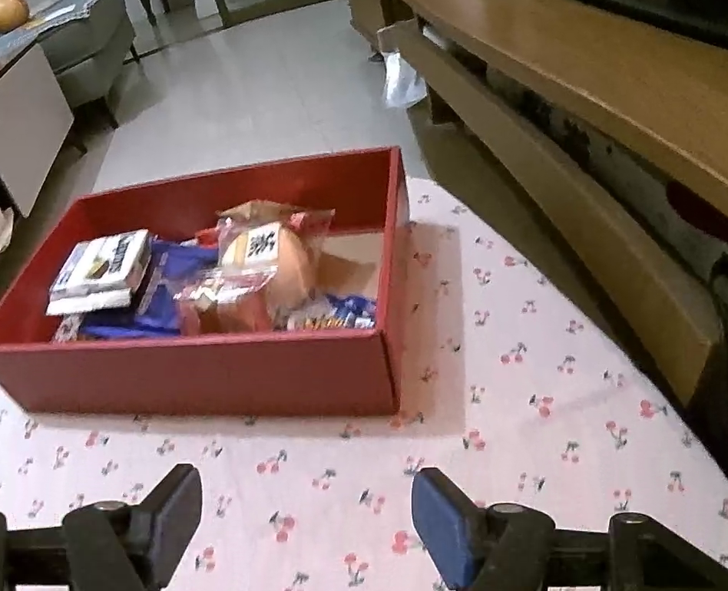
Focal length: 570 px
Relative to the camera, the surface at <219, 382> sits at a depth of 0.31 meters.
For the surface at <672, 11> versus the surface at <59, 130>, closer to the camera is the surface at <672, 11>.
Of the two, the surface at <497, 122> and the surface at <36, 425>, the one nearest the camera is the surface at <36, 425>.
